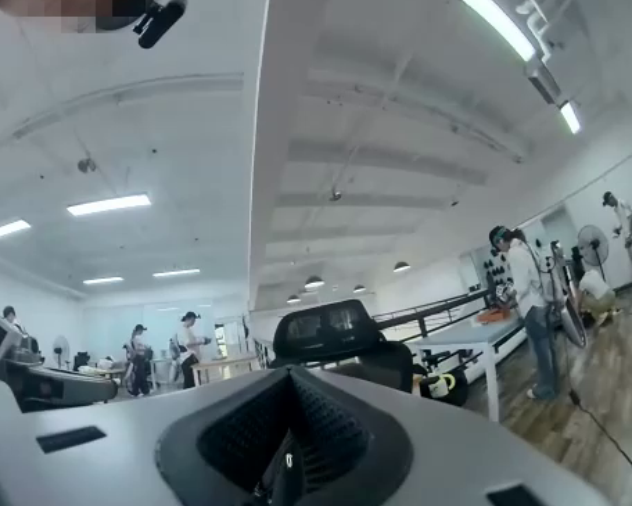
the spot at x=115, y=182 z distance from camera (metres) = 2.43
deeper object, the spot at x=401, y=112 vs the spot at x=323, y=171 = spot at x=323, y=171
the spot at x=147, y=194 distance to camera (metres) = 2.01
nearest pick (the spot at x=291, y=162, the spot at x=154, y=158) = spot at x=154, y=158
